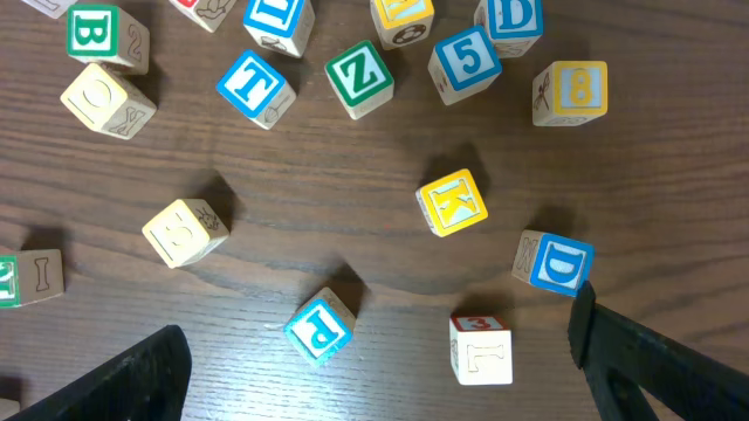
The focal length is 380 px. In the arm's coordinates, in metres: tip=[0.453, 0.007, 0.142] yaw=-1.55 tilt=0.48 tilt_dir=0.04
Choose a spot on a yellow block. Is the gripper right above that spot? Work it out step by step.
Yellow block: pixel (451, 202)
Where the gripper would land: (374, 274)
Offset right in the picture ≈ 0.043 m
Offset up in the picture ≈ 0.044 m
Picture right, in the arm's axes = (cos(yaw), sin(yaw)) = (cos(-1.55), sin(-1.55)) = (0.021, -1.000)
Picture up, in the arm's axes = (-sin(yaw), cos(yaw)) = (1.000, 0.021)
Move = offset right × picture right + offset up × picture up = 0.043 × (0.021, -1.000) + 0.044 × (1.000, 0.021) = (0.045, -0.042) m
Goal = tip + move = (0.453, 0.007) + (0.045, -0.042) = (0.498, -0.035) m
Distance to move = √(0.045² + (-0.042)²) = 0.062 m
Lined up (within 0.02 m)? 0.062 ≥ 0.02, so no
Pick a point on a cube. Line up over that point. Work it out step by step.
Cube: pixel (185, 232)
Where the gripper would land: (374, 274)
Offset right in the picture ≈ -0.107 m
Offset up in the picture ≈ 0.027 m
Picture right, in the arm's axes = (cos(yaw), sin(yaw)) = (cos(-1.55), sin(-1.55)) = (0.021, -1.000)
Picture up, in the arm's axes = (-sin(yaw), cos(yaw)) = (1.000, 0.021)
Move = offset right × picture right + offset up × picture up = -0.107 × (0.021, -1.000) + 0.027 × (1.000, 0.021) = (0.025, 0.108) m
Goal = tip + move = (0.453, 0.007) + (0.025, 0.108) = (0.478, 0.115) m
Distance to move = √(0.025² + 0.108²) = 0.111 m
Lined up before the move (within 0.02 m)? 0.111 ≥ 0.02, so no
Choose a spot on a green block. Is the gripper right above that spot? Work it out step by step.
Green block: pixel (91, 18)
Where the gripper would land: (374, 274)
Offset right in the picture ≈ -0.163 m
Offset up in the picture ≈ 0.150 m
Picture right, in the arm's axes = (cos(yaw), sin(yaw)) = (cos(-1.55), sin(-1.55)) = (0.021, -1.000)
Picture up, in the arm's axes = (-sin(yaw), cos(yaw)) = (1.000, 0.021)
Move = offset right × picture right + offset up × picture up = -0.163 × (0.021, -1.000) + 0.150 × (1.000, 0.021) = (0.147, 0.166) m
Goal = tip + move = (0.453, 0.007) + (0.147, 0.166) = (0.600, 0.173) m
Distance to move = √(0.147² + 0.166²) = 0.222 m
Lined up (within 0.02 m)? 0.222 ≥ 0.02, so no
